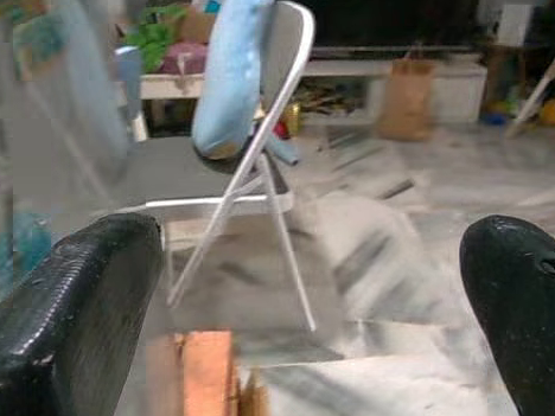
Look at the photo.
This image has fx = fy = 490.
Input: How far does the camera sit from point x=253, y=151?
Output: 37.3 in
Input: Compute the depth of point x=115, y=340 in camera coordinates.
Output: 3.0 in
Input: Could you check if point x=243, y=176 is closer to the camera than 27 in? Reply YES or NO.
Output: NO
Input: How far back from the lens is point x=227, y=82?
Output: 42.2 in
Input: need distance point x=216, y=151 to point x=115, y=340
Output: 41.3 in
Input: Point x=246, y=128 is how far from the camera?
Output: 42.3 in
